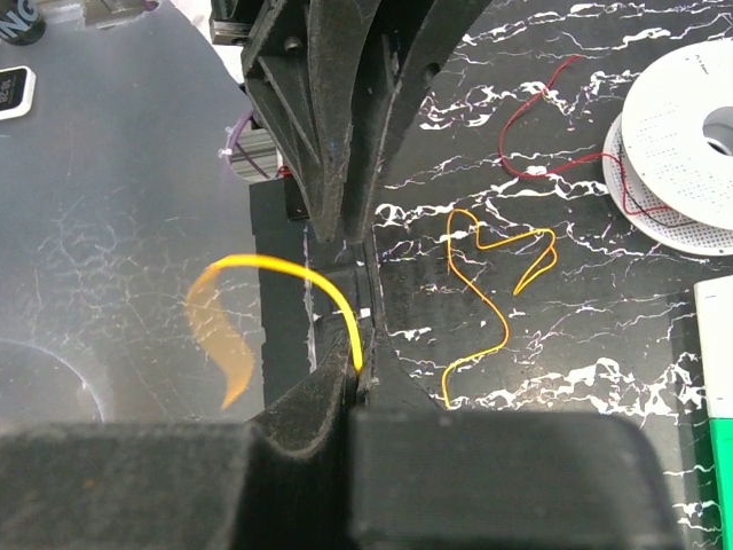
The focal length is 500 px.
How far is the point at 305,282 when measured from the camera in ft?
1.756

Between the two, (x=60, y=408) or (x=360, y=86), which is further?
(x=60, y=408)

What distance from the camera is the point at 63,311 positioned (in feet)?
1.894

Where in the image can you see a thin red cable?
(502, 140)

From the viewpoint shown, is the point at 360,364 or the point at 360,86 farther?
the point at 360,86

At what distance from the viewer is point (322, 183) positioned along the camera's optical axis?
0.667 ft

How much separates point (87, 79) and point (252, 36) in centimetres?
60.5

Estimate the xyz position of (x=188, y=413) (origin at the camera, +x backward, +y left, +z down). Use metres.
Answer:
(-0.515, 0.182, 0.142)

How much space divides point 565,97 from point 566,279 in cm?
21.4

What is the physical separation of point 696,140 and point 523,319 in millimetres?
228

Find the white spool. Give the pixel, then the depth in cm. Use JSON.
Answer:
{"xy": [728, 138], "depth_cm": 48.5}

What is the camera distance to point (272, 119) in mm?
214

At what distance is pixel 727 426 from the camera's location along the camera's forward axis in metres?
0.392

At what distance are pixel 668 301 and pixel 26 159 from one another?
0.770m

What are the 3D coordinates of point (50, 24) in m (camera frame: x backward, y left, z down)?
(-0.715, 0.443, -0.352)

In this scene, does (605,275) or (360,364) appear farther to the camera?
(605,275)

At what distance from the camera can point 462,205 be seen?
0.532m

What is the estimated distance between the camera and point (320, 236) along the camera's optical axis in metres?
0.219

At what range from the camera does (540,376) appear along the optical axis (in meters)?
0.466
